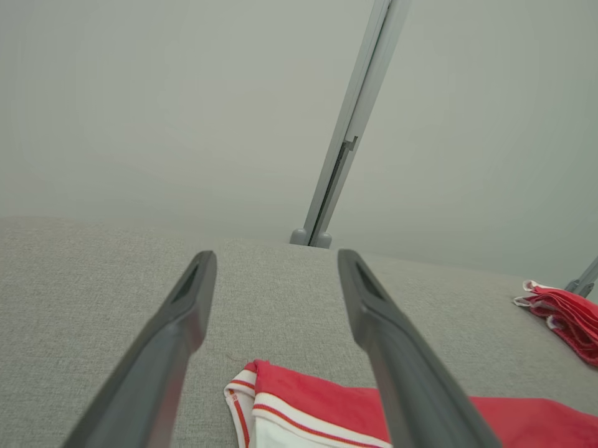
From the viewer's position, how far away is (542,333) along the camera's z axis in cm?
42.5

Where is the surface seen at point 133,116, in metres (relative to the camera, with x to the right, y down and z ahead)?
(-0.345, -0.227, 0.626)

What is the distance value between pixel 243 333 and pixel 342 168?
56.5cm

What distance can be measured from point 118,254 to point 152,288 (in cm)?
8.1

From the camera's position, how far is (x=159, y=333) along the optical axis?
2.72 inches

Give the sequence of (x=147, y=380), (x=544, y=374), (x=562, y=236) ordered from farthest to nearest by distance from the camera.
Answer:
(x=562, y=236) → (x=544, y=374) → (x=147, y=380)

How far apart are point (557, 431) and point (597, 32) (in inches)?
35.53

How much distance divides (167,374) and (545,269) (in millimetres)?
1326

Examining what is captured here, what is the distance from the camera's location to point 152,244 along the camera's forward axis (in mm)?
386

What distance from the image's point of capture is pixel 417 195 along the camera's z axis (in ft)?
2.736

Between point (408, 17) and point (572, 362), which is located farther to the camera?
point (408, 17)

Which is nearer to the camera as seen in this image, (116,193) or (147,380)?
(147,380)

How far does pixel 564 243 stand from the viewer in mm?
1008

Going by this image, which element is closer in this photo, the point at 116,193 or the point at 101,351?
the point at 101,351

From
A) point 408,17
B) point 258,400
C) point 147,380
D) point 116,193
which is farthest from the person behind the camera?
point 116,193

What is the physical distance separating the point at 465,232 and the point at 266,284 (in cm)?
77.0

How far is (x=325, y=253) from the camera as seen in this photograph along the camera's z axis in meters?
0.479

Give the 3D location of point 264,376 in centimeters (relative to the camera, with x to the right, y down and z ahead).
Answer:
(-2.5, 11.5, 22.1)

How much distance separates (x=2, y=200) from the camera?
0.651 m

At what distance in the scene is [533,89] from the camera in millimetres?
749

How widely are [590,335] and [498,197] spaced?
1.856ft

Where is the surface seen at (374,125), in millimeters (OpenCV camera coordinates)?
(177, -230, 728)

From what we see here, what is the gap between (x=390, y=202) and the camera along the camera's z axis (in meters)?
0.833
